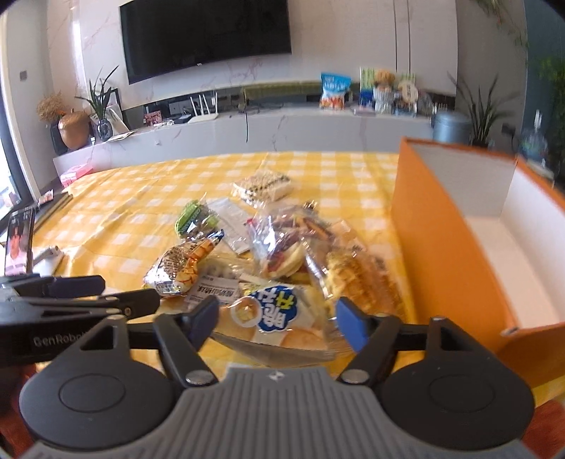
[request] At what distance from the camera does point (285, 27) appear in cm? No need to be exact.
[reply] 123 cm
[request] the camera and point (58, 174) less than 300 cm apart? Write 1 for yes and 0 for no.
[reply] 1
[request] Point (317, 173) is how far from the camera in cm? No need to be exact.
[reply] 49 cm
